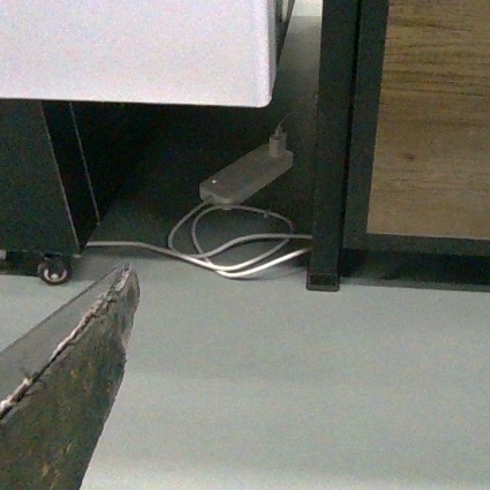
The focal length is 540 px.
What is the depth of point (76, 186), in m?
0.837
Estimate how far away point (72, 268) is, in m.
0.900
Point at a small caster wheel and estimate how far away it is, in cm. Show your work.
Position in the image: (55, 271)
Opposite edges: (37, 271), (70, 271)
Apparent size = 70 - 37 = 33 px
True size ≈ 5.4 cm
Distance from the camera = focal length * true size / apparent size = 540 * 5.4 / 33 = 88.4 cm
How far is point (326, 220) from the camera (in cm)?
80.3
